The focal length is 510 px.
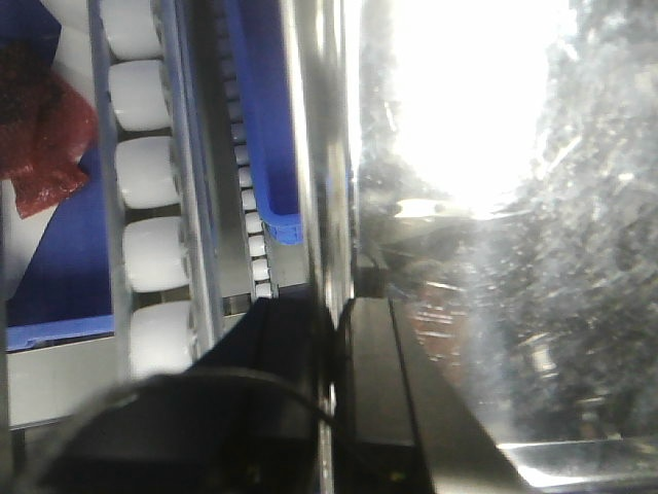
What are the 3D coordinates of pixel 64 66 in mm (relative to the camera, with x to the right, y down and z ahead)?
(-372, -232, 748)

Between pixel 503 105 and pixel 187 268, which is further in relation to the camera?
pixel 187 268

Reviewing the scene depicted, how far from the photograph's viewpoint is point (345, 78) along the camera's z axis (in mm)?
123

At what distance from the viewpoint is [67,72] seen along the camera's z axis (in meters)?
0.746

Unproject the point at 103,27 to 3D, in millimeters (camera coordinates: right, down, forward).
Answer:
(-85, -79, 203)

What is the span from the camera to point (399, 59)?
12.4cm

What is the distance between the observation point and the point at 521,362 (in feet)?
0.550

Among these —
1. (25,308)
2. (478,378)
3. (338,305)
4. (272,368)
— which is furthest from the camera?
(25,308)

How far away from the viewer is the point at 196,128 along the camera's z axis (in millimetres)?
224

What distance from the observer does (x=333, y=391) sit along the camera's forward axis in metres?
0.095

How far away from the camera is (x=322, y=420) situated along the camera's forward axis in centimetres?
7.9

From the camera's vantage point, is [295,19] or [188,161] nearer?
[295,19]

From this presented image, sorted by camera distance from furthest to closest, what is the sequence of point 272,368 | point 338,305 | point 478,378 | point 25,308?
point 25,308 > point 478,378 > point 338,305 > point 272,368

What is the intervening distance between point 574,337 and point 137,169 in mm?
173

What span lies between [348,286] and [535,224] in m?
0.064

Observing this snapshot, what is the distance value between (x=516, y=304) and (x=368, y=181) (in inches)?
2.66

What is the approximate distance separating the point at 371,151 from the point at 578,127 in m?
0.061

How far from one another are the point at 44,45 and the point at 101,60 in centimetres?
65.9

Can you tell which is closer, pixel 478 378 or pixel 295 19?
pixel 295 19

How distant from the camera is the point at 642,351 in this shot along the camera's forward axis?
17.0 centimetres

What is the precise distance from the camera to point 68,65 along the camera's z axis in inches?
29.46

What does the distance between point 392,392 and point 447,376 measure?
85 millimetres

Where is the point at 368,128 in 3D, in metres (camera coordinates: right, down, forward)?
(0.013, -0.025, 0.130)
